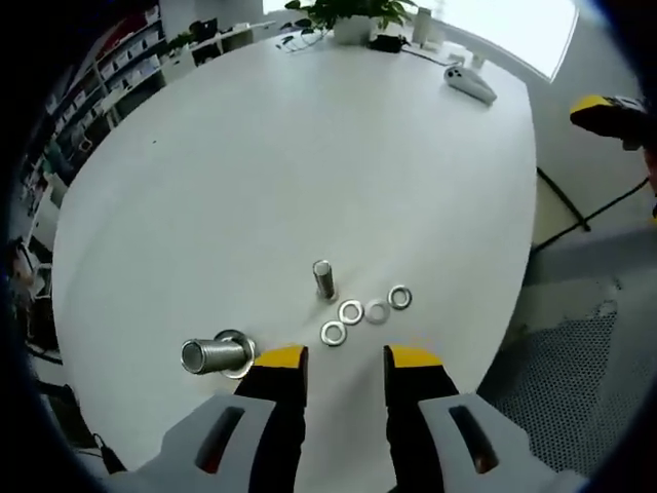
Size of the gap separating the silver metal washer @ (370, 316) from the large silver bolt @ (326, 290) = 2 centimeters
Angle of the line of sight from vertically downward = 25°
